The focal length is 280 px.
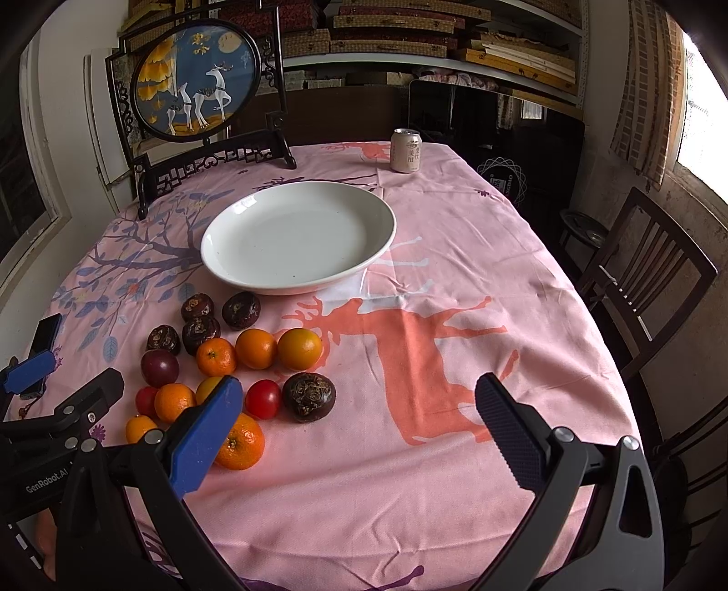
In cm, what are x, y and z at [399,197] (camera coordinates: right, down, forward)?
(6.6, -16.8, 44.9)

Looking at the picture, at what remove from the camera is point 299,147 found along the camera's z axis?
696mm

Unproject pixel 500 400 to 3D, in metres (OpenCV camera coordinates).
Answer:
(0.050, 0.037, 0.085)

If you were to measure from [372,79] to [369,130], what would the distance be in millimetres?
283

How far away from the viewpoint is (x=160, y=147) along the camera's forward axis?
1045 mm

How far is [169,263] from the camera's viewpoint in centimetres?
34.3

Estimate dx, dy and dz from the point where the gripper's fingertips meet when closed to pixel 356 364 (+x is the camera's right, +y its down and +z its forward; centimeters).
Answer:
(-0.4, 2.3, 11.0)

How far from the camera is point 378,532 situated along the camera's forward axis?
0.135 meters

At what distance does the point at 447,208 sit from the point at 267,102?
113.8 cm

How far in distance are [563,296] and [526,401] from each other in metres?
0.160

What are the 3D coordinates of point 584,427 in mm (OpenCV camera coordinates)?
(202, 118, 171)

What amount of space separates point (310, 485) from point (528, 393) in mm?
196

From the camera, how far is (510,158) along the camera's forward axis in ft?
3.579

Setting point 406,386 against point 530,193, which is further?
point 530,193

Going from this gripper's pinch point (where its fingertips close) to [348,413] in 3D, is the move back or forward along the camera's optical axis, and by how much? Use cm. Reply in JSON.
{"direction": "forward", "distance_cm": 7.9}

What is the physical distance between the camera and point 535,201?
120.4 centimetres

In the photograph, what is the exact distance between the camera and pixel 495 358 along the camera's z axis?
9.22 inches

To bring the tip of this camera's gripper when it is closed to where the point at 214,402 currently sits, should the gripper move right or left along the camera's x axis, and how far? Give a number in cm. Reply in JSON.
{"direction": "left", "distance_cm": 5.3}

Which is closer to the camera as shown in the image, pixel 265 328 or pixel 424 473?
pixel 424 473

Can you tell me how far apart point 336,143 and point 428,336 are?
26.16 inches

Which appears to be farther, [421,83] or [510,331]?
[421,83]

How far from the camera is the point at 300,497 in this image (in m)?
0.155

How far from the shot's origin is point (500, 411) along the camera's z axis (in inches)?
3.34

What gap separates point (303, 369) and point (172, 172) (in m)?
0.602

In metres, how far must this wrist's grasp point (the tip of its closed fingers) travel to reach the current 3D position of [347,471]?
0.098

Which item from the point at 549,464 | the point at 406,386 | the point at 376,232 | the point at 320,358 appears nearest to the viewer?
the point at 549,464

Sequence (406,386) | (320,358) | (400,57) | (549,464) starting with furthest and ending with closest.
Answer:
(400,57) → (320,358) → (406,386) → (549,464)
